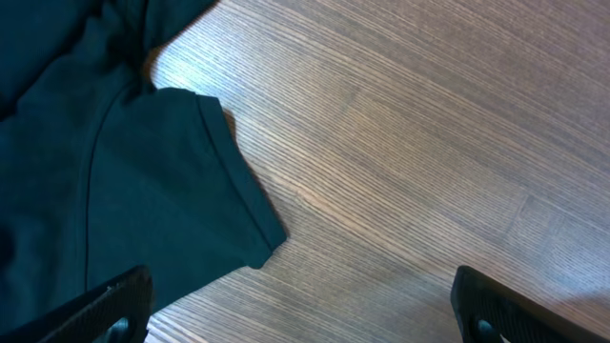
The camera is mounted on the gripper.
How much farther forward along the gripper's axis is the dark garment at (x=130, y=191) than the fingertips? about 0.115 meters
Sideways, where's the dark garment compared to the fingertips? left 0.121 meters
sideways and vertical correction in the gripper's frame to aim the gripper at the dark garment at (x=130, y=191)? left 0.121 meters and down 0.033 meters
